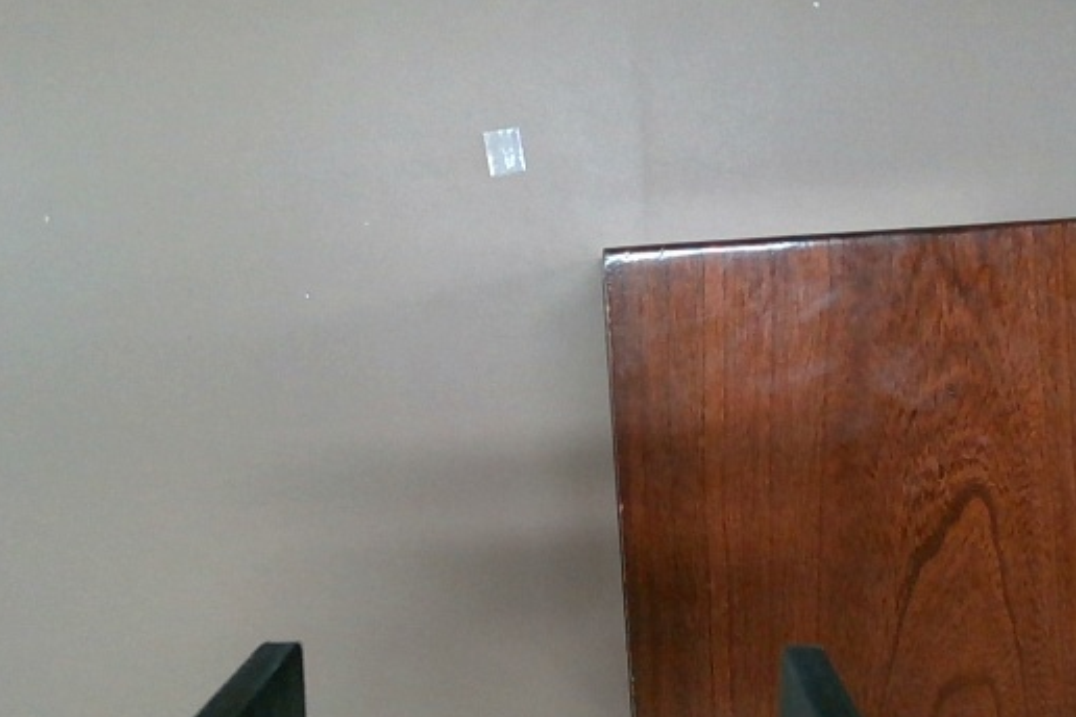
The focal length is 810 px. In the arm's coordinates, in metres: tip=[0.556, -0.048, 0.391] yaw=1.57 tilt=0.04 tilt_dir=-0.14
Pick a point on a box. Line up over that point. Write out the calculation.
Box: at (899, 517)
Going straight down, the gripper lands at: (583, 377)
Offset right in the picture ≈ 0.142 m
Offset up in the picture ≈ -0.034 m
Picture right, in the arm's axes = (cos(yaw), sin(yaw)) = (cos(1.57), sin(1.57)) = (0.001, 1.000)
Picture up, in the arm's axes = (-sin(yaw), cos(yaw)) = (-1.000, 0.001)
Move = offset right × picture right + offset up × picture up = 0.142 × (0.001, 1.000) + (-0.034) × (-1.000, 0.001) = (0.034, 0.142) m
New position = tip + move = (0.556, -0.048) + (0.034, 0.142) = (0.590, 0.094) m
Length of the move = √(0.034² + 0.142²) = 0.146 m
Lined up before moving (within 0.02 m)? 0.146 ≥ 0.02, so no
